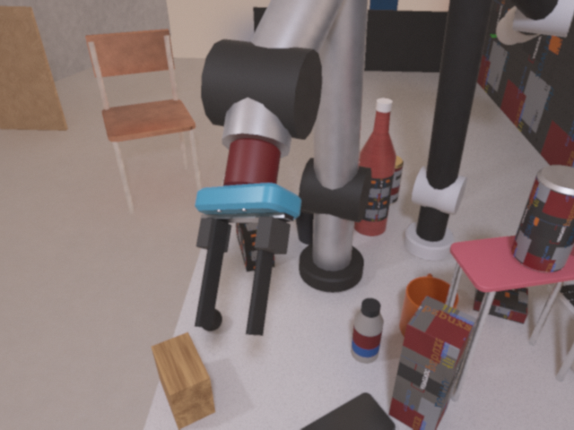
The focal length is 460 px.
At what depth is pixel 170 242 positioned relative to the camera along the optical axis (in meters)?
2.364

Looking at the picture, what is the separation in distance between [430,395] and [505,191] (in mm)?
760

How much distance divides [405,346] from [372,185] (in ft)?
1.434

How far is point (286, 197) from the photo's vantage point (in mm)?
460

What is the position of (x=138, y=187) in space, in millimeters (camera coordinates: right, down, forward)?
(-886, -164, 2803)

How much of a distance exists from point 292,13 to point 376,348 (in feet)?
1.663

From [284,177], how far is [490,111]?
0.873 meters

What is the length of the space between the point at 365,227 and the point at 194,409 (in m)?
0.533

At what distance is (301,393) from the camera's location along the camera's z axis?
70.3cm

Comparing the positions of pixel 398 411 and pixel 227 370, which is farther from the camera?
pixel 227 370

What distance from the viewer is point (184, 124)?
96.21 inches

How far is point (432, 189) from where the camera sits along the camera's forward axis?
0.880 m

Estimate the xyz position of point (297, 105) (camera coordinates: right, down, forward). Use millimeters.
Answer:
(11, -114, 479)

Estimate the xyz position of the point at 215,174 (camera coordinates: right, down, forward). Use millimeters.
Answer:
(-448, -258, 2933)

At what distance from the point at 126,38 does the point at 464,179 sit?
216.1 centimetres

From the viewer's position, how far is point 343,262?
2.863 feet

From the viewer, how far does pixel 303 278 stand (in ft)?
2.943

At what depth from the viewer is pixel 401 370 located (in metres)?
0.607

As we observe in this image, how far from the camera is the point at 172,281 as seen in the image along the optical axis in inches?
83.65
